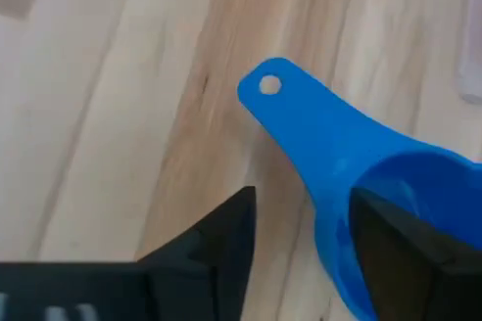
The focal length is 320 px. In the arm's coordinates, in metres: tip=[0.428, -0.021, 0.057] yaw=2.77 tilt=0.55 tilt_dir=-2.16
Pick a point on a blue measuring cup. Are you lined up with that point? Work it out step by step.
Blue measuring cup: pixel (347, 153)
Spot straight below the gripper: (279, 205)
Offset right in the image ≈ 0.019 m
Offset up in the image ≈ 0.020 m
Image right, in the arm's axes = (cos(yaw), sin(yaw)) = (cos(2.77), sin(2.77)) = (-0.932, 0.363)
Image up, in the arm's axes = (-sin(yaw), cos(yaw)) = (-0.363, -0.932)
Move = offset right × image right + offset up × image up = 0.019 × (-0.932, 0.363) + 0.020 × (-0.363, -0.932) = (-0.025, -0.012) m
Target = tip + move = (0.428, -0.021) + (-0.025, -0.012) = (0.403, -0.033) m
Length of the move = √((-0.025)² + (-0.012)²) = 0.028 m
Lined up (within 0.02 m)? 0.028 ≥ 0.02, so no
